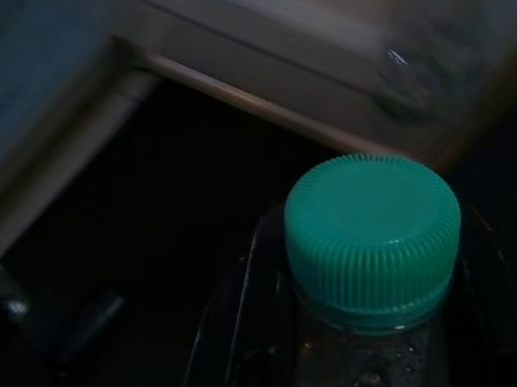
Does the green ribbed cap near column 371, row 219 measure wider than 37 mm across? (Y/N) N.
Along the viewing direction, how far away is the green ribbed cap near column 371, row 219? That's 0.070 m.
